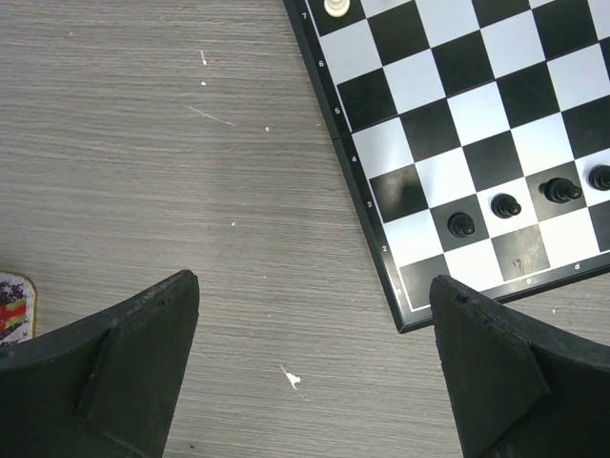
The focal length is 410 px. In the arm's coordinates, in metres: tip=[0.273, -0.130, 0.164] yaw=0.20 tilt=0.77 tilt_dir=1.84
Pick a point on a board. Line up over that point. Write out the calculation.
Board: at (490, 95)
Going straight down, the gripper lands at: (331, 234)
Error right in the image ≈ 0.100 m
Error up in the image ≈ 0.092 m
Image right, in the arm's axes = (cos(yaw), sin(yaw)) = (cos(0.20), sin(0.20)) = (0.980, 0.199)
Image up, in the arm's axes = (-sin(yaw), cos(yaw)) = (-0.199, 0.980)
Move = error right × image right + error up × image up = 0.100 × (0.980, 0.199) + 0.092 × (-0.199, 0.980) = (0.080, 0.110) m
New position = tip + move = (0.273, -0.130) + (0.080, 0.110) = (0.353, -0.020) m
Distance to move = √(0.080² + 0.110²) = 0.136 m
Lined up before moving (within 0.02 m)? 0.136 ≥ 0.02, so no
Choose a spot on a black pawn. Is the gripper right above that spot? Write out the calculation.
Black pawn: at (607, 178)
Going straight down, the gripper lands at: (331, 234)
Error right in the image ≈ 0.171 m
Error up in the image ≈ 0.040 m
Image right, in the arm's axes = (cos(yaw), sin(yaw)) = (cos(0.20), sin(0.20)) = (0.980, 0.199)
Image up, in the arm's axes = (-sin(yaw), cos(yaw)) = (-0.199, 0.980)
Move = error right × image right + error up × image up = 0.171 × (0.980, 0.199) + 0.040 × (-0.199, 0.980) = (0.160, 0.073) m
New position = tip + move = (0.273, -0.130) + (0.160, 0.073) = (0.433, -0.057) m
Distance to move = √(0.160² + 0.073²) = 0.176 m
Lined up (within 0.02 m)? 0.176 ≥ 0.02, so no
